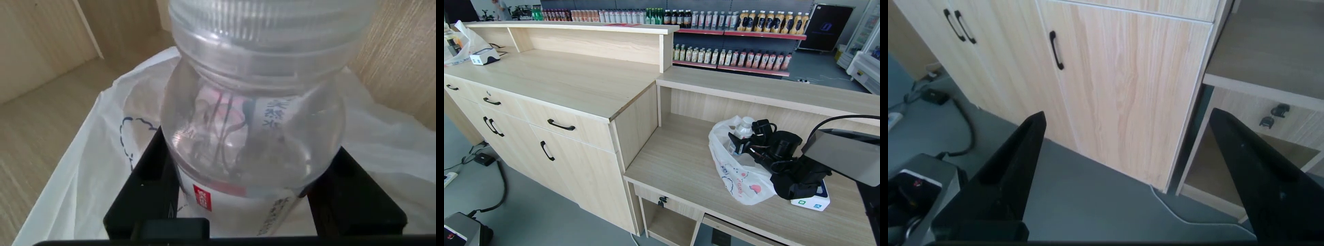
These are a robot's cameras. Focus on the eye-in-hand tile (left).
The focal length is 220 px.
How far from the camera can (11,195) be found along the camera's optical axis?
21.5 centimetres

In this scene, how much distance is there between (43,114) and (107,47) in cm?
16.0

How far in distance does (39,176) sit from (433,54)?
40.5 centimetres

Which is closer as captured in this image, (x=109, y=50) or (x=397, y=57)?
(x=397, y=57)

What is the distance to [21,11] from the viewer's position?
0.978ft

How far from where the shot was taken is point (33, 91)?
318 millimetres

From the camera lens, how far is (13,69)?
315mm

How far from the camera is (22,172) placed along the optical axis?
231 millimetres

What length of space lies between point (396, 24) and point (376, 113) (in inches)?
3.87

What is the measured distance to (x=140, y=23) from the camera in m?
0.406

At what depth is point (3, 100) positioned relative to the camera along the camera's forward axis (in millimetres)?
314

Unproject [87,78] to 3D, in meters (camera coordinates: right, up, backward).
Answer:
(-0.196, 0.065, -0.332)

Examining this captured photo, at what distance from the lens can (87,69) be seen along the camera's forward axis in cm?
34.8

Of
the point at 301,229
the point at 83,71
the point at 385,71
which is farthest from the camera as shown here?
the point at 83,71

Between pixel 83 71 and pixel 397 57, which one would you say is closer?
pixel 397 57

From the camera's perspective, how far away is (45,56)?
0.336 metres

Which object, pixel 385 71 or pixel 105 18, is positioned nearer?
pixel 385 71

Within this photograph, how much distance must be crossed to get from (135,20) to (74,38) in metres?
0.106

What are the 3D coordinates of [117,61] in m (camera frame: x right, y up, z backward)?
(-0.162, 0.099, -0.360)

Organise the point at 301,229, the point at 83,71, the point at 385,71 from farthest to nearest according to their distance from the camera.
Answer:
the point at 83,71, the point at 385,71, the point at 301,229

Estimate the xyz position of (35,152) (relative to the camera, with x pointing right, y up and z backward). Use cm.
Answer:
(-20.5, -3.5, -24.7)

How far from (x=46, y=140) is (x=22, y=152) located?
0.026 metres

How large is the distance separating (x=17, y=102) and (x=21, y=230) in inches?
7.82
